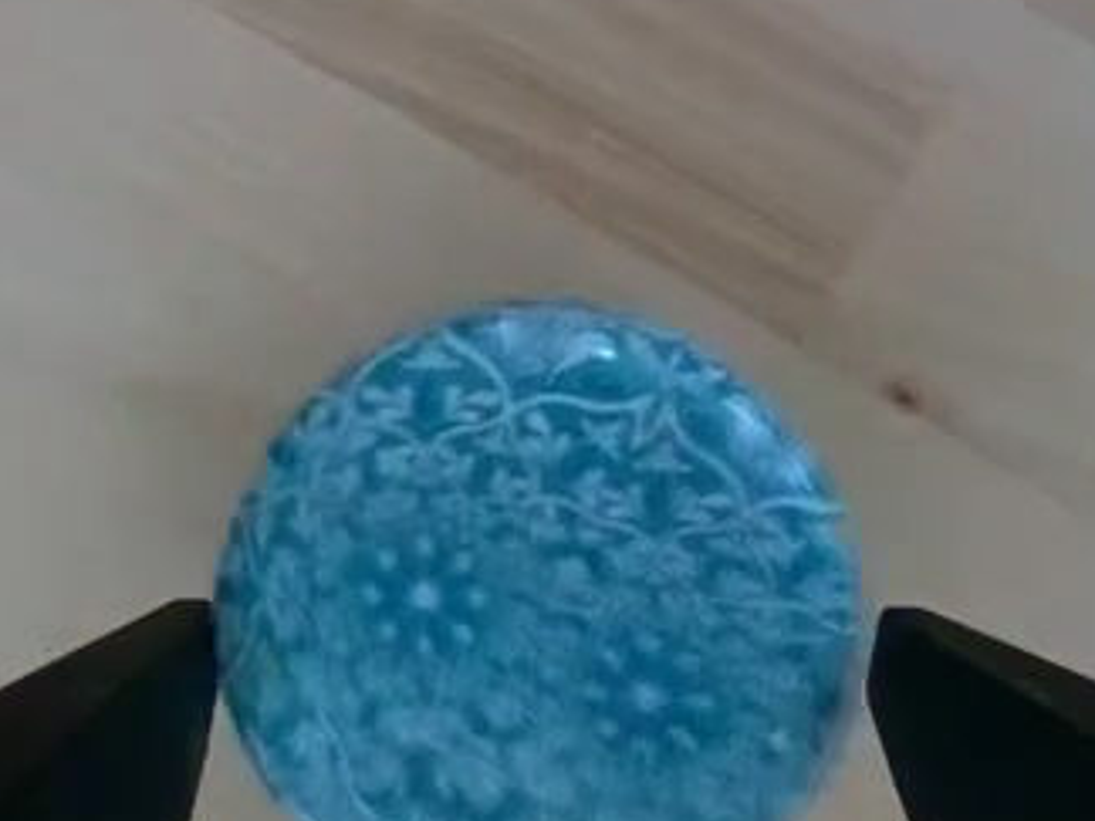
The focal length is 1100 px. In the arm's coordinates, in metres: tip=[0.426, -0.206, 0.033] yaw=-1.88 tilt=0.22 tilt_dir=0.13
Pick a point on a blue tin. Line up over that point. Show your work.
Blue tin: at (528, 616)
Going straight down, the gripper lands at: (540, 651)
Error right in the image: about -0.001 m
Error up in the image: about 0.005 m
Image right, in the arm's axes = (cos(yaw), sin(yaw)) = (cos(-1.88), sin(-1.88)) = (-0.304, -0.953)
Image up, in the arm's axes = (-sin(yaw), cos(yaw)) = (0.953, -0.304)
Move = error right * image right + error up * image up = -0.001 * (-0.304, -0.953) + 0.005 * (0.953, -0.304) = (0.005, -0.001) m
New position = tip + move = (0.426, -0.206) + (0.005, -0.001) = (0.431, -0.207) m
Length of the move = sqrt(0.005^2 + (-0.001)^2) = 0.005 m
Lined up already (within 0.02 m)? 0.005 < 0.02, so yes
